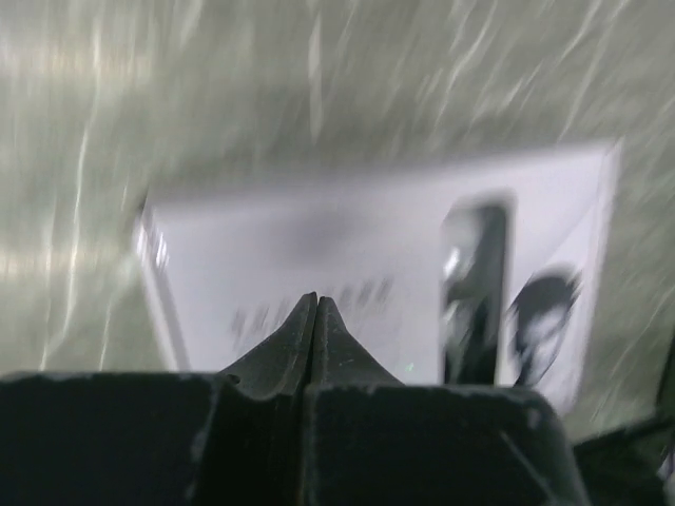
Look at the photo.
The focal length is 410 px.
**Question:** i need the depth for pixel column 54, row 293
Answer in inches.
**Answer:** 8.8 in

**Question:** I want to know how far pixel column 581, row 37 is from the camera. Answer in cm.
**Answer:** 27.9 cm

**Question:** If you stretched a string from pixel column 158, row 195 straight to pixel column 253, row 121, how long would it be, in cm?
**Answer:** 6.6 cm

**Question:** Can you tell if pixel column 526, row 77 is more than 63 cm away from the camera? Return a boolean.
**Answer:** false

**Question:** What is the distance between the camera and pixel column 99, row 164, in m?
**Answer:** 0.209 m

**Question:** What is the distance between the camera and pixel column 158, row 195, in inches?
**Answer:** 8.8 in

